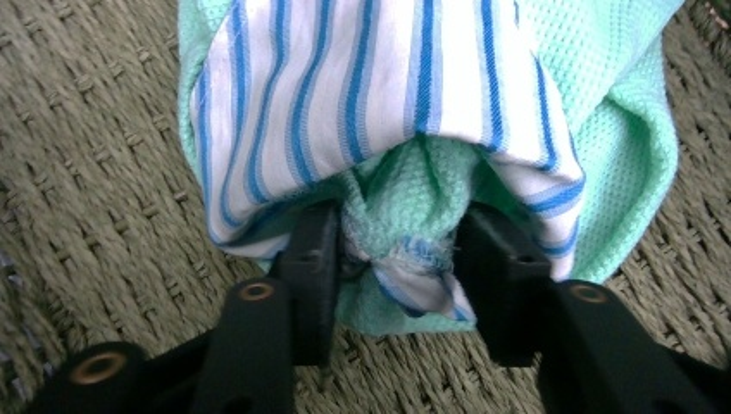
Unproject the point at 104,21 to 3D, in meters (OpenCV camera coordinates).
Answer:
(-0.091, -0.065, 0.129)

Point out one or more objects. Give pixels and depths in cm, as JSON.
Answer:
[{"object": "weave", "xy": [93, 173], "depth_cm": 12.6}]

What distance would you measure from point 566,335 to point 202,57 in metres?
0.104

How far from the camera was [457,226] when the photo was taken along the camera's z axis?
0.091 m

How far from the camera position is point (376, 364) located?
0.129 m

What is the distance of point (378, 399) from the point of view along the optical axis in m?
0.128

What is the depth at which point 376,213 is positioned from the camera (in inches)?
3.57

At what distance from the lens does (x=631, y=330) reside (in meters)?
0.059

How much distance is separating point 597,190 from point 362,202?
9.1 centimetres

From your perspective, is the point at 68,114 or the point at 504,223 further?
the point at 68,114

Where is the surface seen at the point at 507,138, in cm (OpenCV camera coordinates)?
(2.7, -1.3, 7.1)

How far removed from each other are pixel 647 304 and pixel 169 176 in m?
0.176

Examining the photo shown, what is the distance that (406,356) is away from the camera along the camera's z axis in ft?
0.424

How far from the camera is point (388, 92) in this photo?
83 millimetres

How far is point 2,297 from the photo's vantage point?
0.122 m

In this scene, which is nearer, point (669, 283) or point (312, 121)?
point (312, 121)

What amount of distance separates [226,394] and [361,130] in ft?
0.192

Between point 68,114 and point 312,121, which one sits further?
point 68,114
